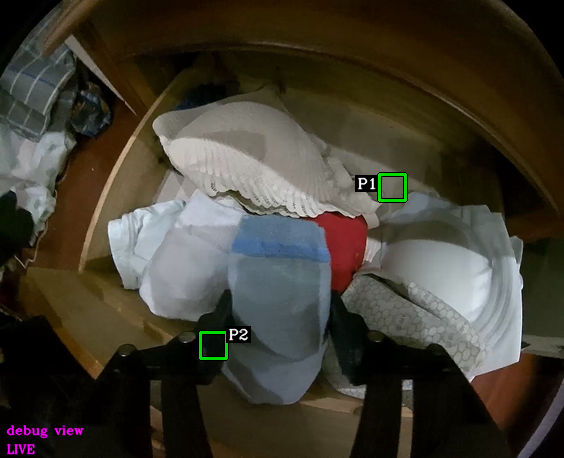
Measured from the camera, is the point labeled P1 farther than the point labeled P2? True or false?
True
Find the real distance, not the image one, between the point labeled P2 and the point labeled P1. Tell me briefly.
Approximately 0.218m.
